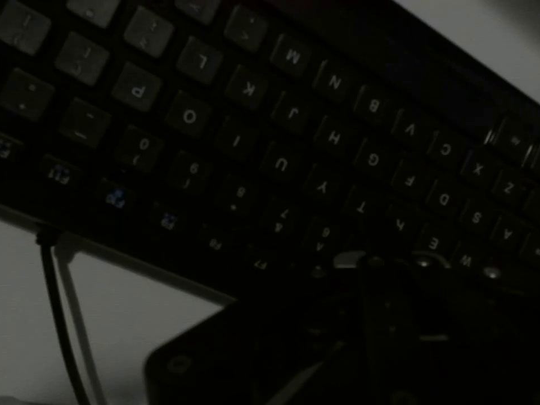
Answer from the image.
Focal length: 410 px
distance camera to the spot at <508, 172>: 7.1 in
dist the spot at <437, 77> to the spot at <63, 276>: 6.9 in
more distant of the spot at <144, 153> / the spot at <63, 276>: The spot at <63, 276>
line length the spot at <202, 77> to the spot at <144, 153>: 1.4 in
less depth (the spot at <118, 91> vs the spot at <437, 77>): The spot at <118, 91>
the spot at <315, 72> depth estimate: 6.3 in
